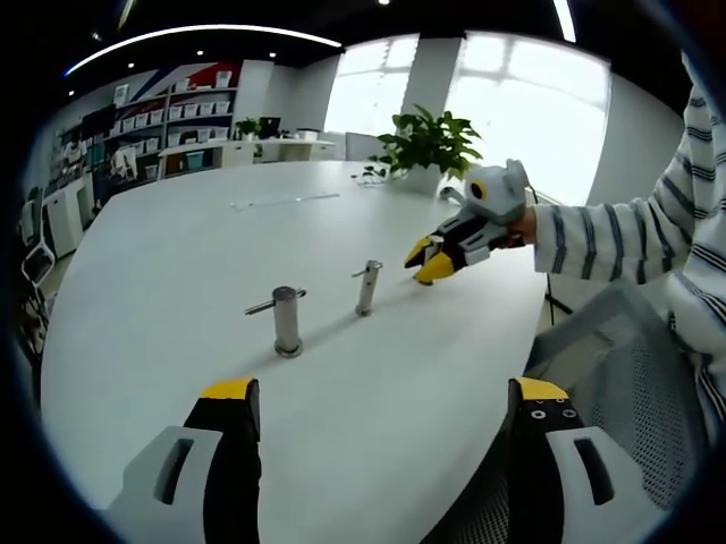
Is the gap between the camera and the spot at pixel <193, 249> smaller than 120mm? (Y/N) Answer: N
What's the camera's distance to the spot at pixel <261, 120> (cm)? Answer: Close to 269.7cm.
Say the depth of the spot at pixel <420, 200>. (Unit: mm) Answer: It's 782mm away.
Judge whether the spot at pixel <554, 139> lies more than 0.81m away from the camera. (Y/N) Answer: Y
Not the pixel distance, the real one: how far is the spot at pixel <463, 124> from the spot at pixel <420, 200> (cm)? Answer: Around 35.2cm.
